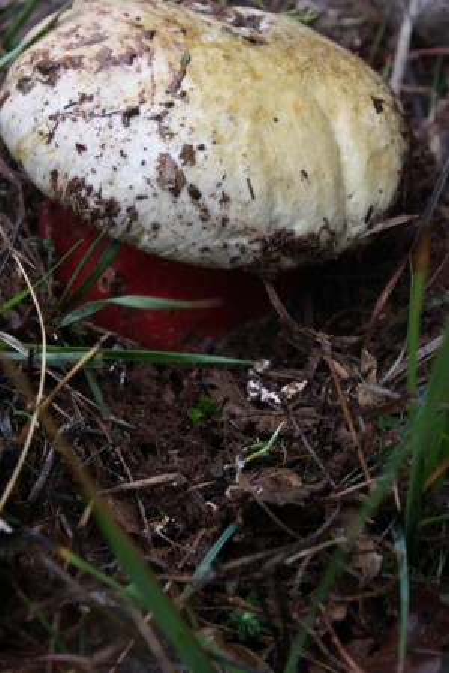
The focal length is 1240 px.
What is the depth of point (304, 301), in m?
0.437
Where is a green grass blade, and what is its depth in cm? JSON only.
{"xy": [412, 394], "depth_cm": 30.8}
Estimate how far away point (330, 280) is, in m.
0.445
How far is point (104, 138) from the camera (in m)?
0.363
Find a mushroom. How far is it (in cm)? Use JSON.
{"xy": [156, 281], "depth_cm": 40.4}
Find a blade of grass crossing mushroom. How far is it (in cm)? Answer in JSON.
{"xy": [132, 304], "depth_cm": 34.5}
